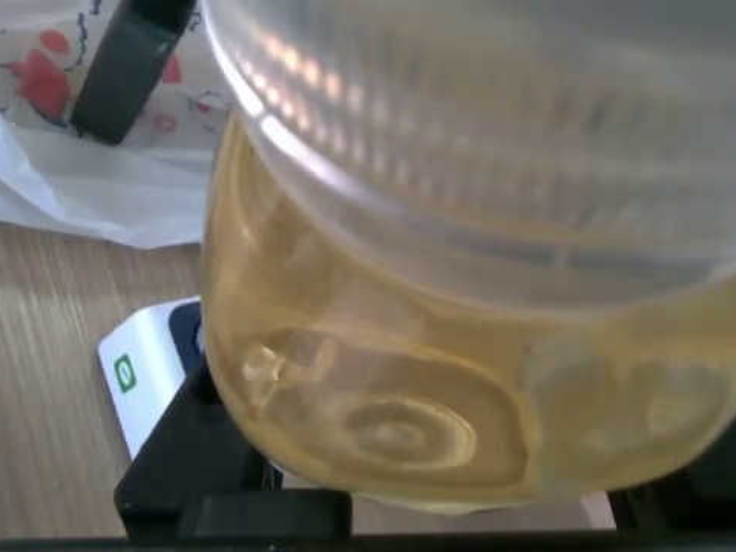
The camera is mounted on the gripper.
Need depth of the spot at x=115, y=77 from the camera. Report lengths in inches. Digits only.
12.3
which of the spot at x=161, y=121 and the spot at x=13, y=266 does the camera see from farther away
spot at x=161, y=121
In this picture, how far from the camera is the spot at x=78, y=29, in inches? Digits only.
13.3
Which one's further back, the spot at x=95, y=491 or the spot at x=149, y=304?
spot at x=149, y=304
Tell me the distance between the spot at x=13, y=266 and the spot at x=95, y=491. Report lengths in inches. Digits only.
5.0
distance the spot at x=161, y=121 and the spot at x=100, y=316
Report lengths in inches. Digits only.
6.9
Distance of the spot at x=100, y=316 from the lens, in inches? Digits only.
11.3
